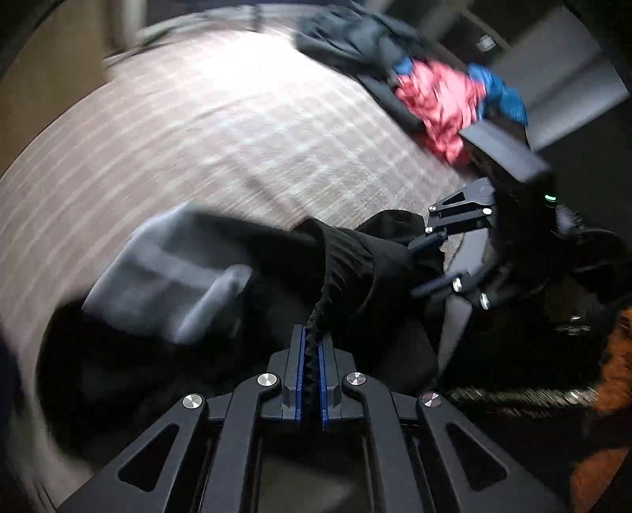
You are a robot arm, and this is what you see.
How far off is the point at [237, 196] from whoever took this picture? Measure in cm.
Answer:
That's 20.3 centimeters.
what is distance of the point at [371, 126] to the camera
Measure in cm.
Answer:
29.8 centimeters from the camera.
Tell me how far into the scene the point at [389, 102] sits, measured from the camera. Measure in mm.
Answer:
The depth is 316 millimeters.
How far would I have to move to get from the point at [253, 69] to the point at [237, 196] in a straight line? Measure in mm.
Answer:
About 237 millimeters, straight-line.
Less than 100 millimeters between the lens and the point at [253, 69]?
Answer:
No
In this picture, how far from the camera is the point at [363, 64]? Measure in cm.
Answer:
About 30.5 centimeters.
